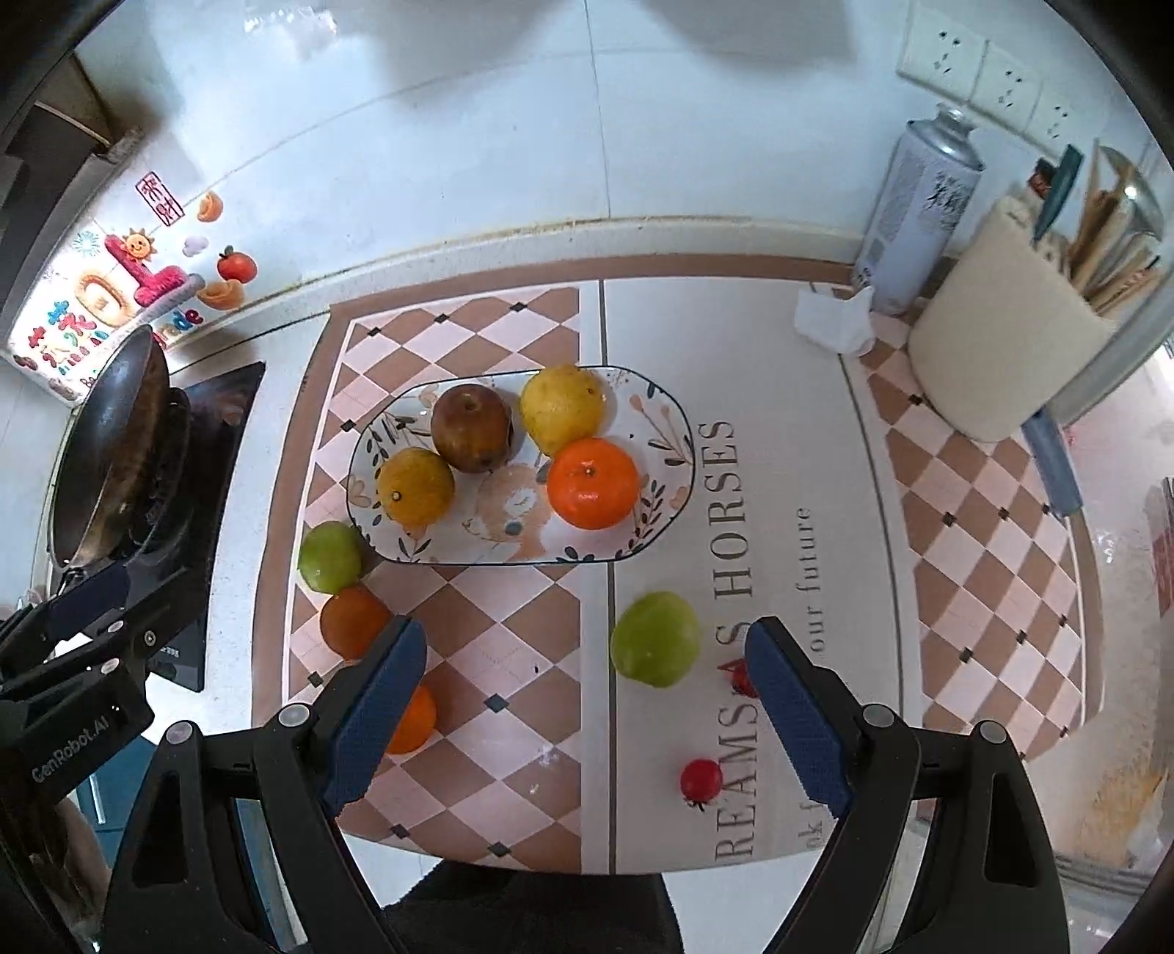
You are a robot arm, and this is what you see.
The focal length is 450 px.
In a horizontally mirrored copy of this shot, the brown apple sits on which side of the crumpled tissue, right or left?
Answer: right
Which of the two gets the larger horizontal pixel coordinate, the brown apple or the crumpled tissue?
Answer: the crumpled tissue
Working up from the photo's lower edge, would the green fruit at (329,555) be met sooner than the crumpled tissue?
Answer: yes
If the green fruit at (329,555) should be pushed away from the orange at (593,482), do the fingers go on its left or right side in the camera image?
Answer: right
